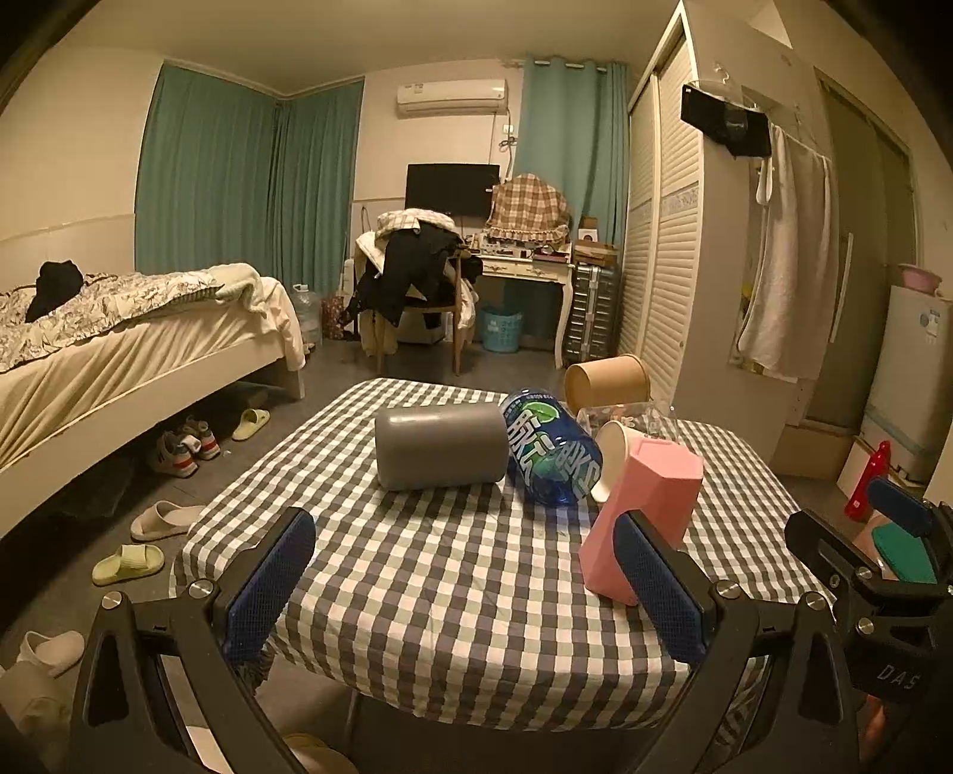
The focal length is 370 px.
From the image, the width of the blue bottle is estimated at 2.4 inches.
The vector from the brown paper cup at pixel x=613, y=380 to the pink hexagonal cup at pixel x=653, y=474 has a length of 10.5 inches.
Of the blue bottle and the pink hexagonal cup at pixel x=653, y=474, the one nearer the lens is the pink hexagonal cup.
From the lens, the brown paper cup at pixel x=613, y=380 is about 16.6 inches away.
